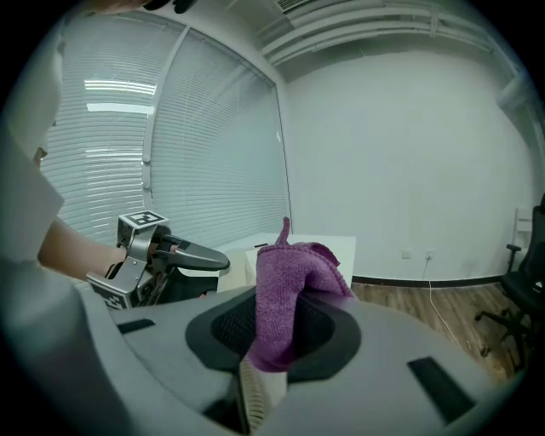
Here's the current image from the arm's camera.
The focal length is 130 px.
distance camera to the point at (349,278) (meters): 0.264
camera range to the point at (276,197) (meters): 1.140
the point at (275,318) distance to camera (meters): 0.063
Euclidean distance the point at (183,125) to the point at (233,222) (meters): 0.612
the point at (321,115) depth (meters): 1.032
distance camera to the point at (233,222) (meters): 0.775
